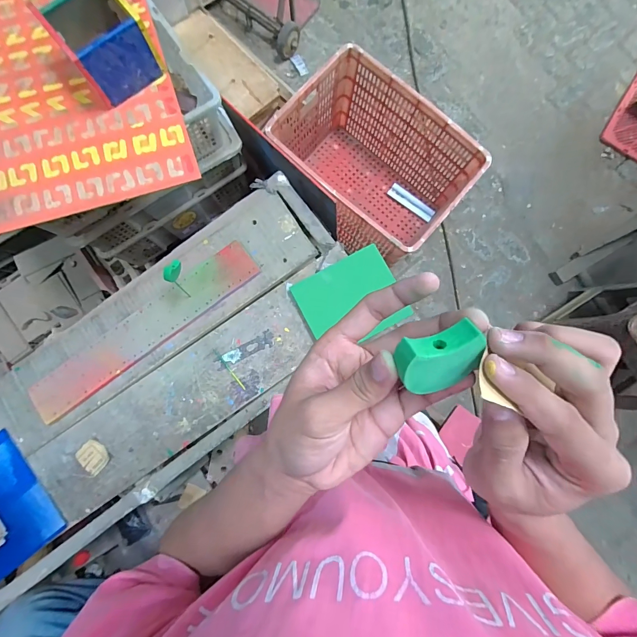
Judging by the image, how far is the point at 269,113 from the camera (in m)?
1.144

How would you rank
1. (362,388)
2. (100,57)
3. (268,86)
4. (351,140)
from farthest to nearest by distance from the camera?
(351,140) → (268,86) → (100,57) → (362,388)

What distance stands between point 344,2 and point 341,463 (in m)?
2.062

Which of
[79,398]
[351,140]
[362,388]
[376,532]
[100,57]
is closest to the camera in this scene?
[362,388]

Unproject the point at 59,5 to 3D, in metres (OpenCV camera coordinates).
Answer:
(-0.464, -0.562, 0.593)

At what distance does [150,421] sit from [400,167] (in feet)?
4.281

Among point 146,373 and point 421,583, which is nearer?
point 421,583

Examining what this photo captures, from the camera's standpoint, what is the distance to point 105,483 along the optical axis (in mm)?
711

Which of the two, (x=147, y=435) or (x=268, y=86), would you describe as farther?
(x=268, y=86)

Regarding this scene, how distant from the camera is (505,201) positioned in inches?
57.64

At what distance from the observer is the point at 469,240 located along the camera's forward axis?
56.30 inches

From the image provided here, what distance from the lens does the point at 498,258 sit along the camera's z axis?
1420mm

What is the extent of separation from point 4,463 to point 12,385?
0.166 m

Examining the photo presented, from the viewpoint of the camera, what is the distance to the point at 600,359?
0.558ft

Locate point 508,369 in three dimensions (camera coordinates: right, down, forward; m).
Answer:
(0.086, 0.023, 0.152)

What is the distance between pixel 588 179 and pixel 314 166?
1.202 m

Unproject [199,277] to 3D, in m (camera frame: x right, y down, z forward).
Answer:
(-0.261, -0.092, 0.733)

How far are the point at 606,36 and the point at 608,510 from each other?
82.71 inches

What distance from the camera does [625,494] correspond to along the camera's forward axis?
131.4 cm

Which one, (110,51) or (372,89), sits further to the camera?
(372,89)

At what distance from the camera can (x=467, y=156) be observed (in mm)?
1118

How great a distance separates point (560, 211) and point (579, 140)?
353 mm

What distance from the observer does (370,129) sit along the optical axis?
135.4cm
